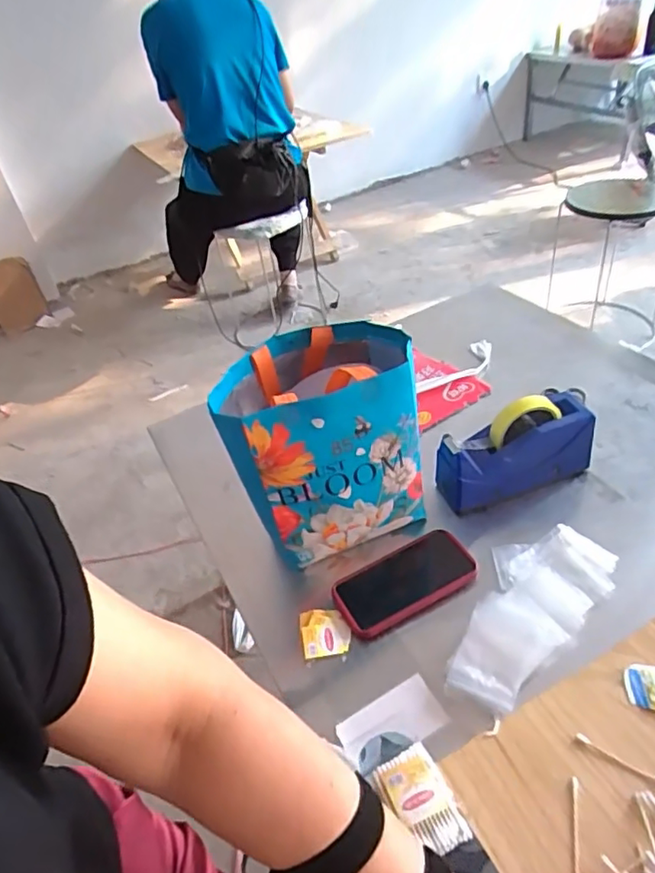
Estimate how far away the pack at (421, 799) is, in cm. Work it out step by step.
Edges: (394, 757), (454, 849)
Physical span ≈ 8.8 cm
Span in pixels = √((454 − 394)² + (849 − 757)²) = 110 px
Focal length ≈ 580 px
Distance from the camera = focal length × physical span / span in pixels = 580 × 8.8 / 110 = 46.4 cm
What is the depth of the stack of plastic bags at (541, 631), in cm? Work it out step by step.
Edges: (577, 532), (469, 696)
Physical span ≈ 22.3 cm
Span in pixels = √((577 − 469)² + (696 − 532)²) = 196 px
Distance from the camera = focal length × physical span / span in pixels = 580 × 22.3 / 196 = 66.0 cm
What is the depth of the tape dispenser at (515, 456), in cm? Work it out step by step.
Edges: (435, 477), (595, 420)
Physical span ≈ 22.5 cm
Span in pixels = √((595 − 435)² + (477 − 420)²) = 170 px
Distance from the camera = focal length × physical span / span in pixels = 580 × 22.5 / 170 = 76.8 cm
